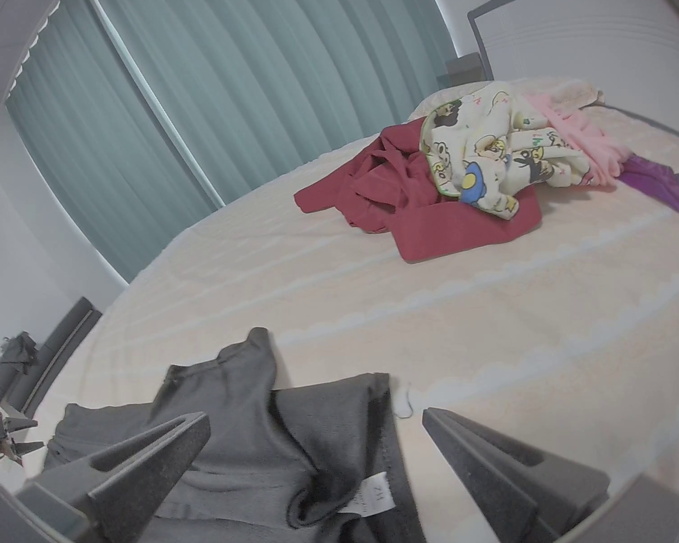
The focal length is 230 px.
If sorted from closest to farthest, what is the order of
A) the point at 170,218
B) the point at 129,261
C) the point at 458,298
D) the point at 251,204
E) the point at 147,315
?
the point at 458,298 → the point at 147,315 → the point at 251,204 → the point at 170,218 → the point at 129,261

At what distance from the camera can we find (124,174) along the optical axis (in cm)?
130.8

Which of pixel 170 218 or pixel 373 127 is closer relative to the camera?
pixel 373 127

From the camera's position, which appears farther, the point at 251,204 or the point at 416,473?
the point at 251,204

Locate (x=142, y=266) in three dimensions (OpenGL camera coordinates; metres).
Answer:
(-1.893, 0.092, -1.805)

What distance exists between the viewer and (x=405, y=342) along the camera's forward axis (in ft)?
0.522

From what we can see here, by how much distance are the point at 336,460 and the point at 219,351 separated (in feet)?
0.597

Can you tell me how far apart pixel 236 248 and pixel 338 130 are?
1216 millimetres

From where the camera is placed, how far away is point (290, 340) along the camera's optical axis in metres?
0.201

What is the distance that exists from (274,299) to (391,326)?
0.145 meters

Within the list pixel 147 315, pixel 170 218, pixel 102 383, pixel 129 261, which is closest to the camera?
pixel 102 383

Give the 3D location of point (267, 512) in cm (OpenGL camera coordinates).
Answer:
(-3.5, -12.7, -8.2)

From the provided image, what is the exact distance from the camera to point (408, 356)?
5.87 inches

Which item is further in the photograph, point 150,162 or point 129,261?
point 129,261

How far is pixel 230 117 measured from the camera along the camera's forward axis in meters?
1.235

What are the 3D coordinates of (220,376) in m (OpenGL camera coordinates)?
(-0.108, -0.095, -0.183)

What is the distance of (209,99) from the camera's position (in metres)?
1.152

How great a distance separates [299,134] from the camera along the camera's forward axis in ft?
4.395

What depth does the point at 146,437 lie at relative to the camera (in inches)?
1.87

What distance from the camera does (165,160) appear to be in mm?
1324

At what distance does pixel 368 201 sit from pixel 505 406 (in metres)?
0.252

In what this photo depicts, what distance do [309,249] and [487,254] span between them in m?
0.220

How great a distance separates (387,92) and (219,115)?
1027 millimetres
